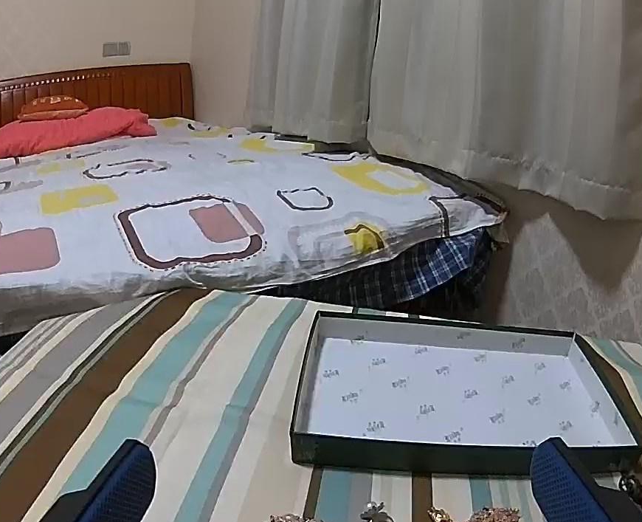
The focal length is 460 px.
**Question:** Between the bed at (138, 217) and the striped table at (167, 401), what's the distance?
[A] 120mm [B] 485mm [C] 241mm
**Answer:** B

**Question:** What distance is the spot at (236, 72) from the camera at?
[A] 2274mm [B] 10105mm [C] 4794mm
**Answer:** A

**Question:** I want the one farther from the camera, the striped table at (167, 401) or the shallow green box at (461, 453).
[A] the striped table [B] the shallow green box
**Answer:** A

**Question:** What depth does the camera see the bed at (138, 217) at?
[A] 800mm [B] 188mm [C] 304mm [D] 494mm
**Answer:** A

**Question:** So how far is the shallow green box at (461, 453) from the spot at (236, 72)?
[A] 2337mm [B] 1470mm
**Answer:** A

